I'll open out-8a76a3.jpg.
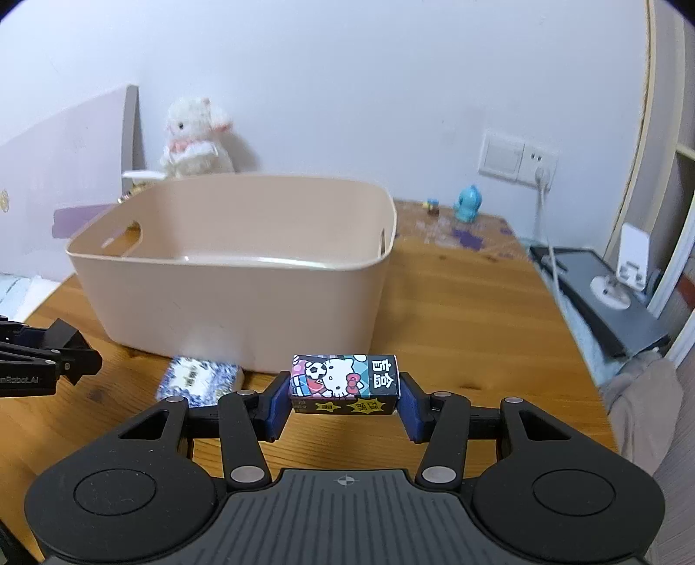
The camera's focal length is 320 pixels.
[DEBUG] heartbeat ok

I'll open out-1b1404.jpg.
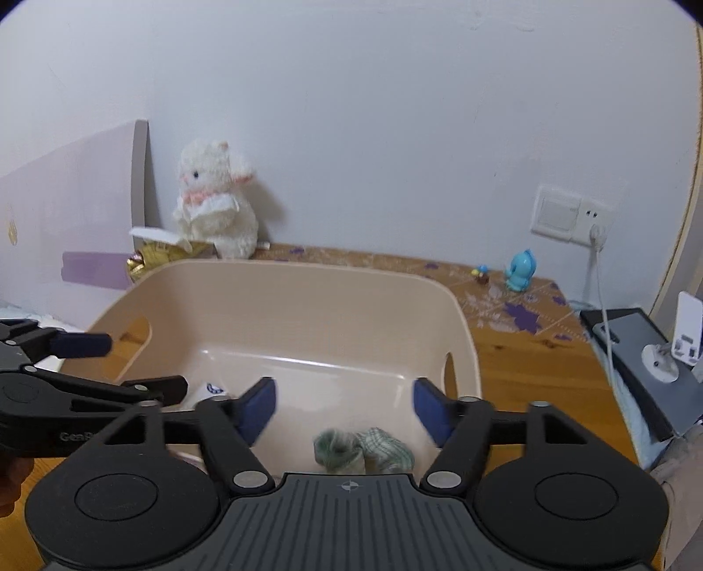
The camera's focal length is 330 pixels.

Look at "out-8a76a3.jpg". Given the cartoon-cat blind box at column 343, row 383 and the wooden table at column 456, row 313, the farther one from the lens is the wooden table.
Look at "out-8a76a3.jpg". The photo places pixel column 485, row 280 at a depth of forty-one centimetres.
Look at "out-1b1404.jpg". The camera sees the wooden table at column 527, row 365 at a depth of thirty-six centimetres.
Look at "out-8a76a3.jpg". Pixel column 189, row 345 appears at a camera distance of twenty-four centimetres.
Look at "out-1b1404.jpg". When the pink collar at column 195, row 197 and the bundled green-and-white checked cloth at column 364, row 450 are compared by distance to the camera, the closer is the bundled green-and-white checked cloth.
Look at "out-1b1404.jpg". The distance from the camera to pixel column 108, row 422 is ten centimetres.
